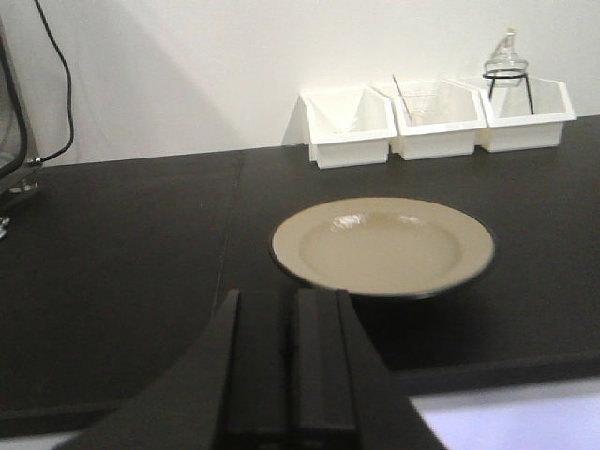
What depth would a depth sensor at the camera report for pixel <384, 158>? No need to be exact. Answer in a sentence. I'd estimate 865 mm.
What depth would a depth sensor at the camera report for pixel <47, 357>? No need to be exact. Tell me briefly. Looks like 422 mm.
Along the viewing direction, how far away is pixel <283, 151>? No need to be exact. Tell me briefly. Looks like 1007 mm.
